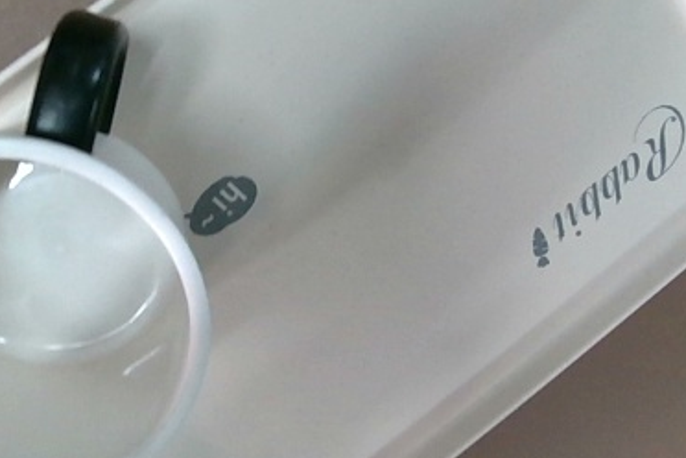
Range to the tray in millimeters? Answer: 272 millimeters
Give me the width of the cup handle, please. Measure in millimeters. Answer: 18 millimeters
